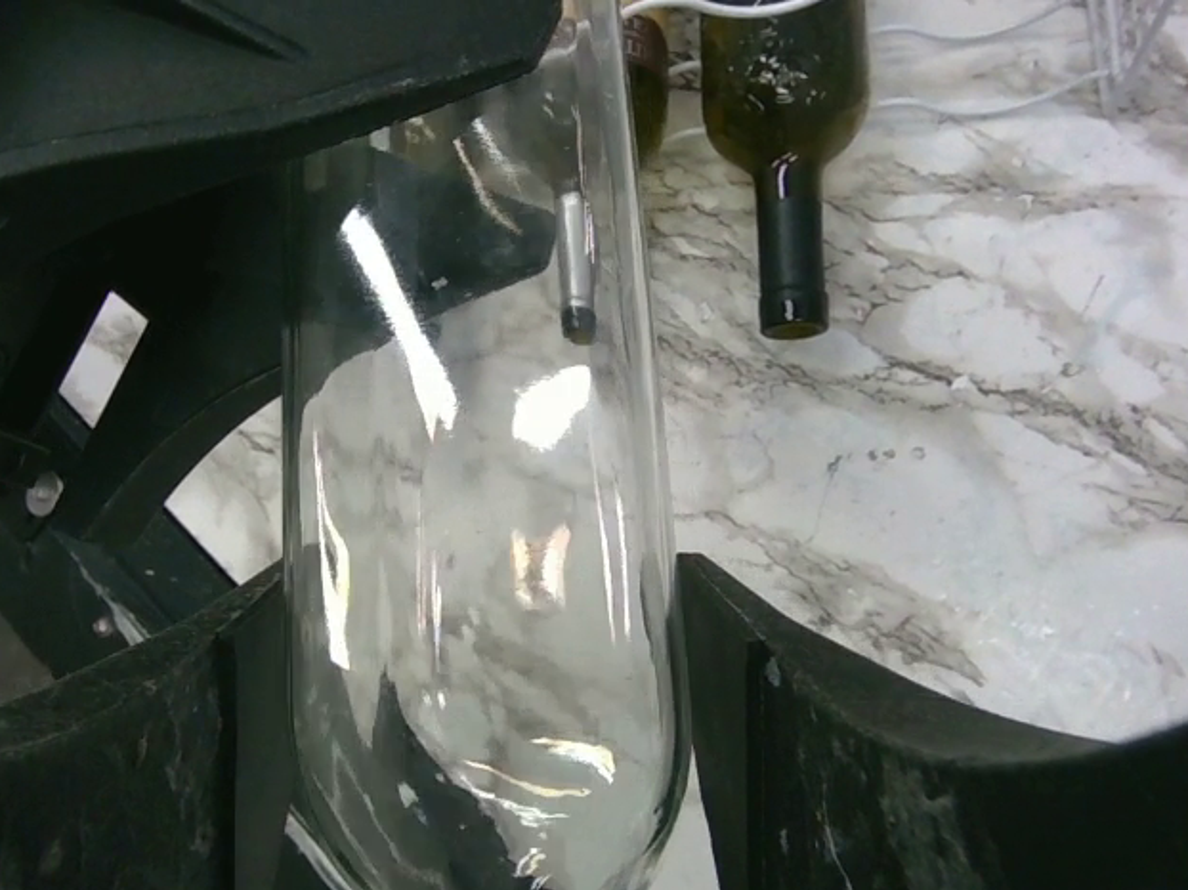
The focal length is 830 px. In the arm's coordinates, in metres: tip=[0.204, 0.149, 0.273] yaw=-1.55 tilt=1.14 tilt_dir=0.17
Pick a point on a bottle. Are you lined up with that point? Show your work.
Bottle: pixel (785, 62)
Spot straight below the gripper: (699, 627)
Offset right in the picture: about 0.061 m
Offset up in the picture: about 0.232 m
Picture right, in the arm's axes = (cos(yaw), sin(yaw)) = (cos(-1.55), sin(-1.55)) = (0.021, -1.000)
Picture up, in the arm's axes = (-sin(yaw), cos(yaw)) = (1.000, 0.021)
Move = offset right * picture right + offset up * picture up = 0.061 * (0.021, -1.000) + 0.232 * (1.000, 0.021) = (0.233, -0.056) m
New position = tip + move = (0.204, 0.149) + (0.233, -0.056) = (0.437, 0.093) m
Length of the move = sqrt(0.233^2 + (-0.056)^2) = 0.240 m
Lined up (within 0.02 m)? 0.240 >= 0.02, so no
